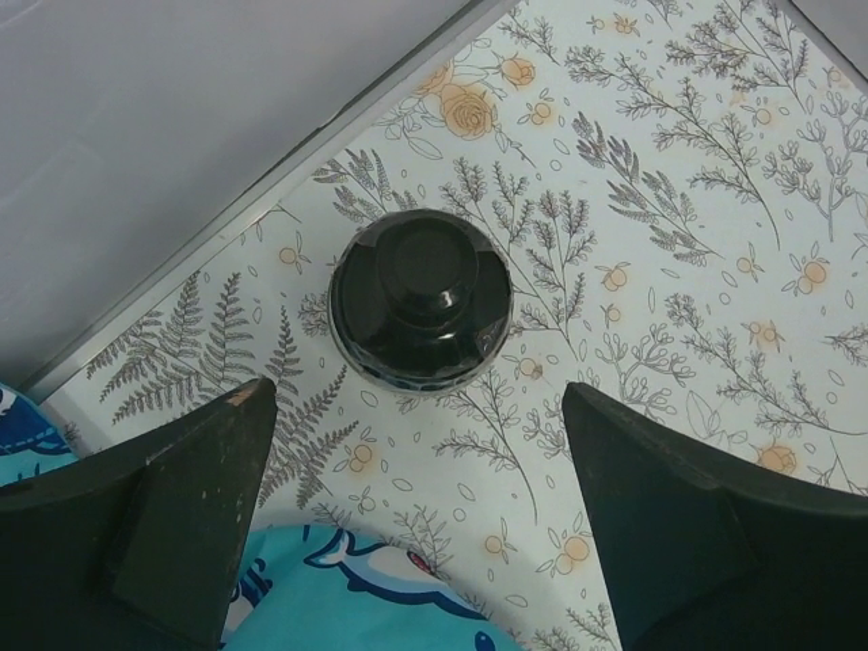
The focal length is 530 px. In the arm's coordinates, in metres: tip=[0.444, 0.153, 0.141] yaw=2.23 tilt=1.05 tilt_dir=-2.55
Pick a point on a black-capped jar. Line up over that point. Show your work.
Black-capped jar: at (421, 290)
Spot straight below the gripper: (412, 397)
Gap right in the image ≈ -0.002 m
Gap up in the image ≈ 0.023 m
Image right, in the arm's axes = (cos(yaw), sin(yaw)) = (cos(2.23), sin(2.23)) = (-0.612, 0.790)
Image up, in the arm's axes = (-sin(yaw), cos(yaw)) = (-0.790, -0.612)
Move = gap right · image right + gap up · image up = -0.002 · (-0.612, 0.790) + 0.023 · (-0.790, -0.612) = (-0.017, -0.016) m
Goal = tip + move = (0.444, 0.153) + (-0.017, -0.016) = (0.427, 0.137) m
Length of the move = √((-0.017)² + (-0.016)²) = 0.023 m
Lined up before moving (within 0.02 m)? 0.023 ≥ 0.02, so no
